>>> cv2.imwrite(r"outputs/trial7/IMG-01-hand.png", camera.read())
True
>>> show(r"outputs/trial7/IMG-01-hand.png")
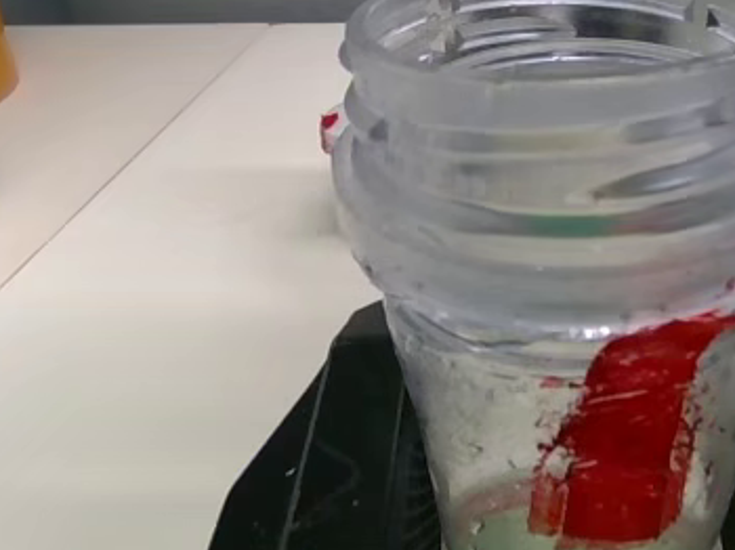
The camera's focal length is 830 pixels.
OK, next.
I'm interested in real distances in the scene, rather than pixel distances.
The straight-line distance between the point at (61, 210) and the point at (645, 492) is 44 cm.
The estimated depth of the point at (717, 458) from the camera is 6 cm.
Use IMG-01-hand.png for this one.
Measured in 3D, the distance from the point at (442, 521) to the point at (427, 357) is 2 cm.
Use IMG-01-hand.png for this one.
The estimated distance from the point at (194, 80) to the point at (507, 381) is 56 cm.
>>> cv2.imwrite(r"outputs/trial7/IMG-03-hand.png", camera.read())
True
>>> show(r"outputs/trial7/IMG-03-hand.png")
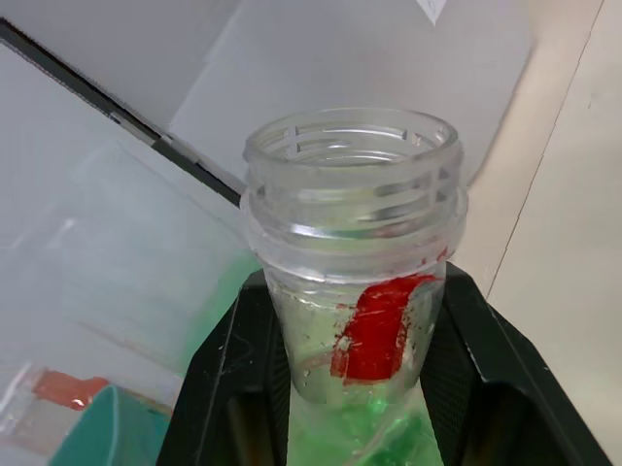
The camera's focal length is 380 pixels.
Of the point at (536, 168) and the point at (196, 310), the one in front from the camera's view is the point at (536, 168).
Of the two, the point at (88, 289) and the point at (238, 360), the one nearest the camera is the point at (238, 360).
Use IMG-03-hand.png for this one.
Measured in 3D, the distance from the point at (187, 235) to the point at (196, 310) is 7 cm.
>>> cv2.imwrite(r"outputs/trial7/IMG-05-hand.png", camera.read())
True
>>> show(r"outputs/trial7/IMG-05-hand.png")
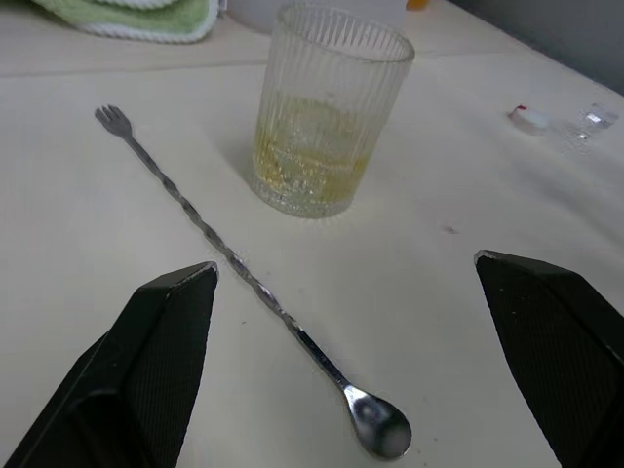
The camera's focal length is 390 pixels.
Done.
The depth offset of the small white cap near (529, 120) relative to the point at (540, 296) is 31 cm.
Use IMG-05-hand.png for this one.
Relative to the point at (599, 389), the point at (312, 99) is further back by 11 cm.
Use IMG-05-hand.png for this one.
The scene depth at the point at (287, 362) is 16 cm.
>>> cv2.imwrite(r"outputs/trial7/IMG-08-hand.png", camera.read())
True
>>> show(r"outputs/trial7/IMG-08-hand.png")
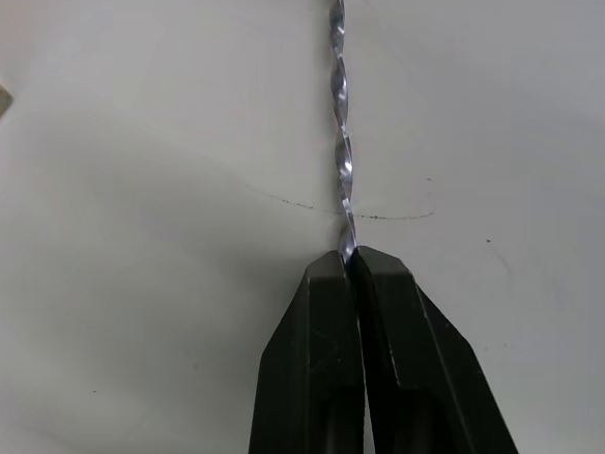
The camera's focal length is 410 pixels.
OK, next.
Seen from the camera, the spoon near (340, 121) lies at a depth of 11 cm.
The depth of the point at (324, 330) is 7 cm.
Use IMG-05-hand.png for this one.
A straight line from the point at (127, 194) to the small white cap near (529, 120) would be 38 cm long.
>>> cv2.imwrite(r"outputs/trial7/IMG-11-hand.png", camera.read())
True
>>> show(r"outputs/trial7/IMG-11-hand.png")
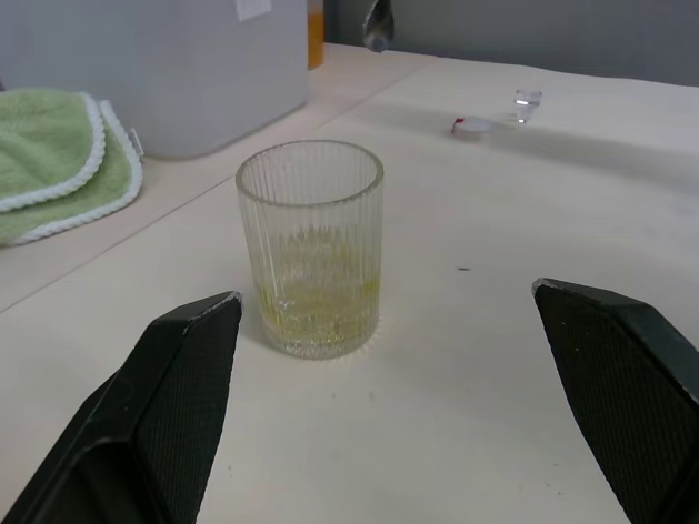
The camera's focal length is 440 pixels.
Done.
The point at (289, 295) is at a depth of 22 cm.
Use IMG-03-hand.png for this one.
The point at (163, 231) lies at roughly 37 cm from the camera.
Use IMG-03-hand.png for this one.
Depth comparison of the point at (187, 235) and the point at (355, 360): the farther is the point at (187, 235).
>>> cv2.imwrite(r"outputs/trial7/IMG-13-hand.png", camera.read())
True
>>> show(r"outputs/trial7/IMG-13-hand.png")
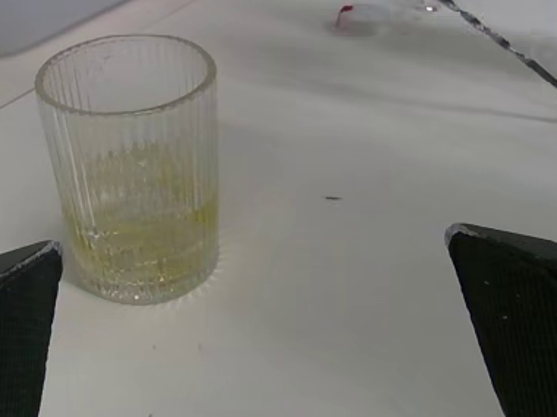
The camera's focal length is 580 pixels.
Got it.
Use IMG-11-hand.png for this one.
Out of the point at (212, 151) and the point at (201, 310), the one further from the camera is the point at (212, 151).
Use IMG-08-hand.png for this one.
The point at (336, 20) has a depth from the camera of 11 cm.
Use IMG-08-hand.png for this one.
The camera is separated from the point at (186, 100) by 11 cm.
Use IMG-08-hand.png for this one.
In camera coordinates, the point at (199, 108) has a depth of 11 cm.
